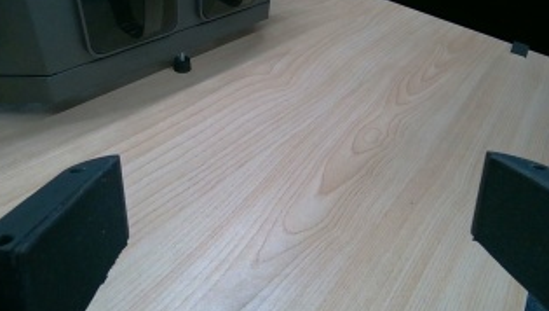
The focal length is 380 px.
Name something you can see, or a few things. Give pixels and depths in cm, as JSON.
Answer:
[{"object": "rack", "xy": [107, 14], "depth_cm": 25.6}]

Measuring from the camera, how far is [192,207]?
0.223 m

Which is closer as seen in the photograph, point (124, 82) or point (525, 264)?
point (525, 264)

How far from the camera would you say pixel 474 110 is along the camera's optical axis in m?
0.366

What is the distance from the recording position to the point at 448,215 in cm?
25.1

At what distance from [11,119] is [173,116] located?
0.112m

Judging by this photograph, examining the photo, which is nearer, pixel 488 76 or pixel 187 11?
pixel 187 11

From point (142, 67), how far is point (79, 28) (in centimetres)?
6.8

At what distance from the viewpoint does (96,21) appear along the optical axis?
0.254 metres

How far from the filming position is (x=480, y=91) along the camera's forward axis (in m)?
0.403

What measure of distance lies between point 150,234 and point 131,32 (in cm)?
15.4

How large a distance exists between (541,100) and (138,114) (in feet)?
1.320

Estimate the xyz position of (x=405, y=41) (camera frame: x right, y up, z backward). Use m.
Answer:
(0.167, 0.146, -0.488)

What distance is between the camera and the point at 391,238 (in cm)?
22.8

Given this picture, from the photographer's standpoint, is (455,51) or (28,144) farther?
(455,51)

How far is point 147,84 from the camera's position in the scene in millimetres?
318

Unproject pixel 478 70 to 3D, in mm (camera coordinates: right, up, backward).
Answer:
(237, 99, -447)

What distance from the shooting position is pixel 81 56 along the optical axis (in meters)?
0.259
